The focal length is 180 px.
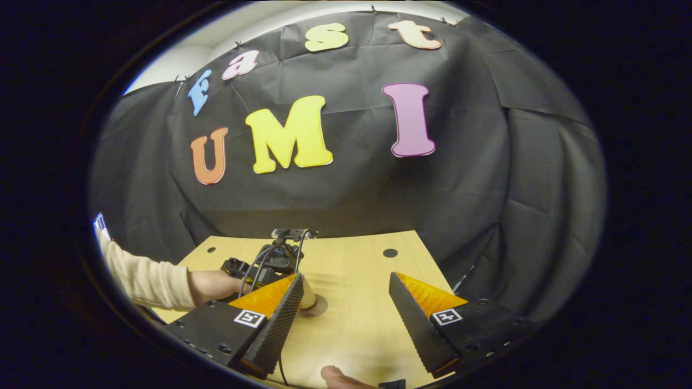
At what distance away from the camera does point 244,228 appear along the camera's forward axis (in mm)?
744

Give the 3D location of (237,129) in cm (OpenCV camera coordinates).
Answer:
(-50.3, -36.9, 61.6)

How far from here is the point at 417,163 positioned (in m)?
0.573

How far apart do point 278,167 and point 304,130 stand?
7.80 inches

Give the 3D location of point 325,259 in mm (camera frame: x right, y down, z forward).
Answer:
(-77, 237, 580)

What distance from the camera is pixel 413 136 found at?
1.725 ft

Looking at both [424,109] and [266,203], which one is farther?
[266,203]

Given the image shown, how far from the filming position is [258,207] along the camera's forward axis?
70.2cm

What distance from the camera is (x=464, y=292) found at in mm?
731

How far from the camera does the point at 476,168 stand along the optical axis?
0.540 m

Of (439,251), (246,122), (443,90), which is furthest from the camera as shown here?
(439,251)

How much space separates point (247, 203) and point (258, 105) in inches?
19.90

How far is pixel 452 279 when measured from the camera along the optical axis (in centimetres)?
78.1

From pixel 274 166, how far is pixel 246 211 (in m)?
0.284

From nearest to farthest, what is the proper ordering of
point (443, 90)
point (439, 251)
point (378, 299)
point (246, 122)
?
point (378, 299), point (443, 90), point (246, 122), point (439, 251)

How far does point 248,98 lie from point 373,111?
1.865 feet

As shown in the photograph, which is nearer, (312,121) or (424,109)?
(424,109)

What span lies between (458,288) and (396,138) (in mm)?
1055

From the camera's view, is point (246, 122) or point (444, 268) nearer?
point (246, 122)

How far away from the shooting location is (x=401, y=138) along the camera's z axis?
53.5 centimetres

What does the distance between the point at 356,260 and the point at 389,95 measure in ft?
2.147

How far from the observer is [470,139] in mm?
506

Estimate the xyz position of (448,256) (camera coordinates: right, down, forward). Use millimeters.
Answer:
(501, 314, 714)
